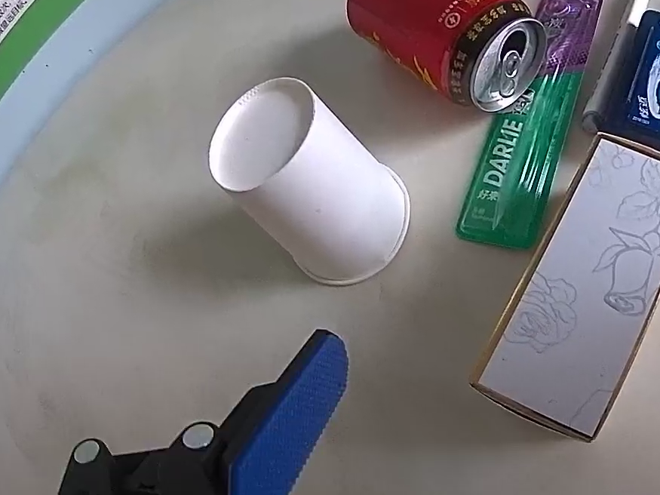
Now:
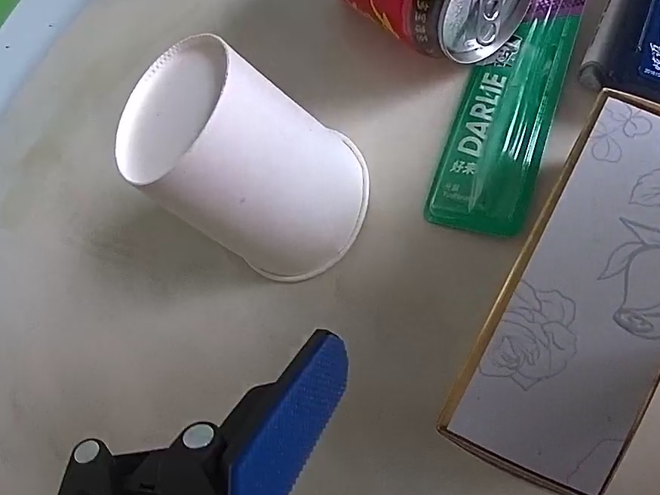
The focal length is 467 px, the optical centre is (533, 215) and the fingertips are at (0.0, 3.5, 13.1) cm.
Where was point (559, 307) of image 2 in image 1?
[564, 291]
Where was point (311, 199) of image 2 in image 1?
[367, 215]
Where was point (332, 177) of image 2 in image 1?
[382, 199]
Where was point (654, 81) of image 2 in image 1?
[640, 126]
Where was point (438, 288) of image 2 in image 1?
[467, 290]
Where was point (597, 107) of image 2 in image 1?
[593, 146]
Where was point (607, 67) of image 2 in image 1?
[603, 115]
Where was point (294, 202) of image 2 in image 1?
[355, 216]
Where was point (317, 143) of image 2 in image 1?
[372, 171]
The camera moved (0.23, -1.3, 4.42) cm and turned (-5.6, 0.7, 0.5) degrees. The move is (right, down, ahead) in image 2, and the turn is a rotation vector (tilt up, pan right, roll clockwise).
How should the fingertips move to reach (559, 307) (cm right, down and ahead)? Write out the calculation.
Match in image 1: (564, 291)
Lens distortion: small
Corrected for the turn = (564, 291) rotated by (5.6, -0.7, -0.5) degrees = (558, 244)
Parallax in y = 244 − 307 = -63 px
Pixels from centre = 244 − 215 = 29 px
Depth = (focal length × move down − pixels from centre × move ahead) / parallax = (467 × (-1.3) − 29 × 4.42) / (-63) = (-607.1 − 128.18) / (-63) = -735.28 / (-63) = 11.7 cm
Right of the camera = (x − centre x) × depth / focal length = (559 − 533) × 11.7 / 467 = 0.7 cm
Down from the camera = (y − centre y) × depth / focal length = (307 − 215) × 11.7 / 467 = 2.3 cm
From the fingertips = (right, down, depth) − fingertips = (0.7, 2.3, 11.7) − (0.0, 3.5, 13.1) = (0.7, -1.2, -1.4) cm
Between the fingers? maybe
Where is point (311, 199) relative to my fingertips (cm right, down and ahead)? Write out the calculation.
Match in image 1: (367, 215)
Lens distortion: too large to triangulate
Estimated depth ≈ 14.8 cm
Right of the camera ≈ -7.6 cm
Down from the camera ≈ -0.6 cm
From the fingertips = (right, down, depth) − fingertips = (-7.6, -0.6, 14.8) − (0.0, 3.5, 13.1) = (-7.6, -4.1, 1.7) cm
Between the fingers? no
